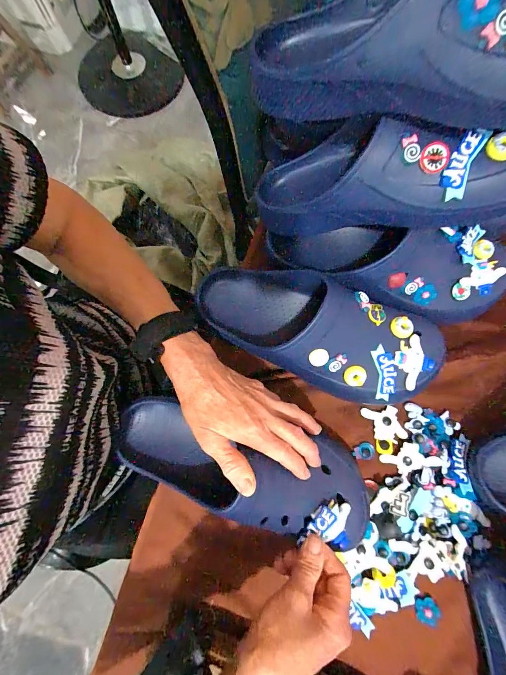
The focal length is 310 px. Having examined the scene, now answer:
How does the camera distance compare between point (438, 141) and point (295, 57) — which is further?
point (295, 57)

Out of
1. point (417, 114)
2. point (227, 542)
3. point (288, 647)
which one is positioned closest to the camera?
point (288, 647)

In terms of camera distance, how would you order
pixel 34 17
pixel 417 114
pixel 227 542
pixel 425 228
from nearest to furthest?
pixel 417 114, pixel 425 228, pixel 227 542, pixel 34 17

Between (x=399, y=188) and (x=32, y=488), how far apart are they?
386 millimetres

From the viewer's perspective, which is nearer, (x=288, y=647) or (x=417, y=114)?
(x=288, y=647)

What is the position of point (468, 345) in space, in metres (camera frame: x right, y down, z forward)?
(0.283, 0.010, 0.401)

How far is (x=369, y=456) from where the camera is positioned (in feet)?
1.23

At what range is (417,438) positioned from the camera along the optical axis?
373mm

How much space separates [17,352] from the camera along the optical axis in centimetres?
18.5

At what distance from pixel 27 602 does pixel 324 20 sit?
1357 millimetres

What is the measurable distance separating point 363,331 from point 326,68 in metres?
0.29

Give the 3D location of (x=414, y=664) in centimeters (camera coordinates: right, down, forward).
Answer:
(17.5, 35.3, 33.0)

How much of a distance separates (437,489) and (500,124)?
1.198 feet

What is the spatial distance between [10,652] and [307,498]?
1140 millimetres

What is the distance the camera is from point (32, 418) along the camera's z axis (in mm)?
198

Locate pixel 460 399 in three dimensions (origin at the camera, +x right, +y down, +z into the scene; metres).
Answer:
(0.263, 0.079, 0.386)

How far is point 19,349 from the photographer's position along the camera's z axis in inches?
7.33

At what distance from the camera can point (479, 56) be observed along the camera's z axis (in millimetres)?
214

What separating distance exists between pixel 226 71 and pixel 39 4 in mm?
1502

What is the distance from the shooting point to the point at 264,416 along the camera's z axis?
296 mm

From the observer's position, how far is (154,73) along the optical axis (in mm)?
1284

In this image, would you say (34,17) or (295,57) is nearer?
(295,57)

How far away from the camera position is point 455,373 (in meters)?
0.39
